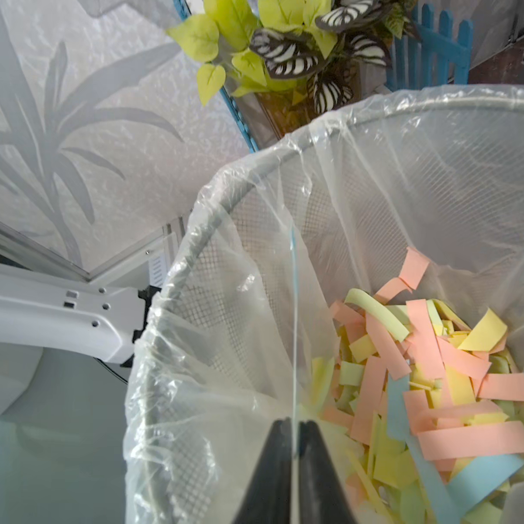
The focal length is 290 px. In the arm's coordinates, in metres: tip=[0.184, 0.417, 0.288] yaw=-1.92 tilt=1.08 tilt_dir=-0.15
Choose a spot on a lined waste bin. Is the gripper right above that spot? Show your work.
Lined waste bin: pixel (450, 107)
Going straight down, the gripper lands at: (372, 457)
Gap right in the picture ≈ 0.084 m
Gap up in the picture ≈ 0.142 m
Picture right, in the arm's axes = (cos(yaw), sin(yaw)) = (cos(-1.92), sin(-1.92)) = (-0.342, -0.940)
Picture up, in the arm's axes = (-sin(yaw), cos(yaw)) = (0.940, -0.342)
Move = gap right · picture right + gap up · picture up = 0.084 · (-0.342, -0.940) + 0.142 · (0.940, -0.342) = (0.105, -0.128) m
Target = tip + move = (0.184, 0.417) + (0.105, -0.128) = (0.289, 0.289) m
Length of the move = √(0.105² + (-0.128)²) = 0.166 m
Lined up (within 0.02 m)? 0.166 ≥ 0.02, so no
